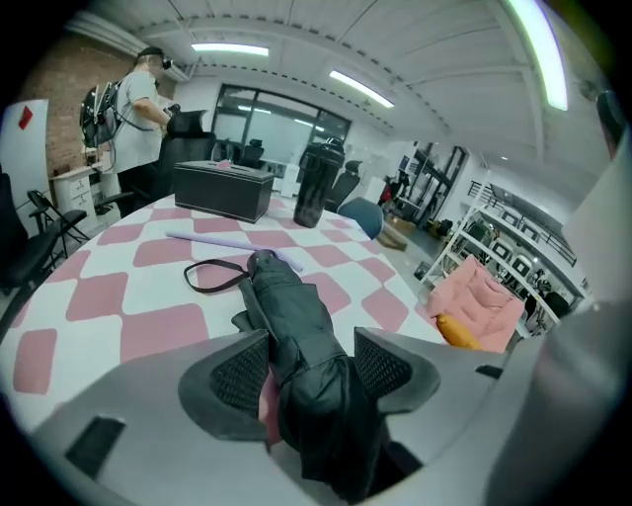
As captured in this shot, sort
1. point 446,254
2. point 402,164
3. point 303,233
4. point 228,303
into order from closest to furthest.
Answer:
1. point 228,303
2. point 303,233
3. point 446,254
4. point 402,164

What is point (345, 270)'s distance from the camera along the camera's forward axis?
26.3 cm

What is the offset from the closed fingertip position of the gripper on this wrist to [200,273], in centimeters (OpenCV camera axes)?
(-14.9, -3.1, 4.8)

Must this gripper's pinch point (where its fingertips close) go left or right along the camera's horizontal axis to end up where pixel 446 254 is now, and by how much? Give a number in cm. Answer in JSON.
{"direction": "right", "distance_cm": 188.4}

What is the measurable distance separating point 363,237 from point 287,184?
12.275ft

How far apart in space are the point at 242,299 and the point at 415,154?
263.49 inches

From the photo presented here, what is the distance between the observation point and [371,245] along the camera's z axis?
41.7 centimetres

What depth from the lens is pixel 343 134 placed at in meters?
3.617

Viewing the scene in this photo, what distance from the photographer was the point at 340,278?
0.238 m

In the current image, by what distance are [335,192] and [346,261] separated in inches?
74.08

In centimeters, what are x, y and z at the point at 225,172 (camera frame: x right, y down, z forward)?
(-17.0, -15.8, 23.8)

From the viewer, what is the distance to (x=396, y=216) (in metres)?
3.848

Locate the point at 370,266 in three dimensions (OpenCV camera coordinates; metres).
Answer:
(0.119, 0.023, 0.307)

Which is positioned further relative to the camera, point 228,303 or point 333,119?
point 333,119

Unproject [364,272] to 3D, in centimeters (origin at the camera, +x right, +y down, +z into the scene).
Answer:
(9.5, 3.2, 27.8)

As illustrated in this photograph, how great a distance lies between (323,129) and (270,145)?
1.542 m

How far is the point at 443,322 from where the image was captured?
2.166 feet

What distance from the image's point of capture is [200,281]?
149 millimetres

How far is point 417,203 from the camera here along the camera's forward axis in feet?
17.681

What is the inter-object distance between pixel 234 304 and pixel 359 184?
4531mm

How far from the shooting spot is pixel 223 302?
140mm

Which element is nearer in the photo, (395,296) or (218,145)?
(395,296)

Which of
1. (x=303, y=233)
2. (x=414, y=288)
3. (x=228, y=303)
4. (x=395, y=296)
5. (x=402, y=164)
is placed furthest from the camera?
(x=402, y=164)

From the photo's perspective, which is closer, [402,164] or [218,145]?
[218,145]

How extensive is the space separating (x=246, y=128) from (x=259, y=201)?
14.711 feet

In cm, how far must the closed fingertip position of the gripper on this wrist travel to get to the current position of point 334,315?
6.9

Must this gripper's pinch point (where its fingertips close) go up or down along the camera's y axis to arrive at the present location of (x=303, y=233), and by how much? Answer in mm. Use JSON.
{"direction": "up", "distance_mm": 103}
